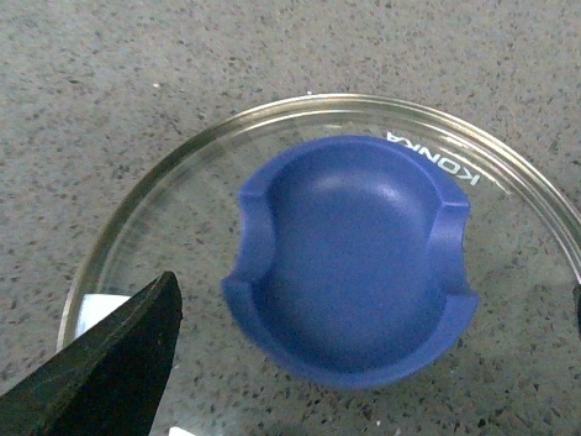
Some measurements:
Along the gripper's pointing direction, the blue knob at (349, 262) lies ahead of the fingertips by 1.2 cm.
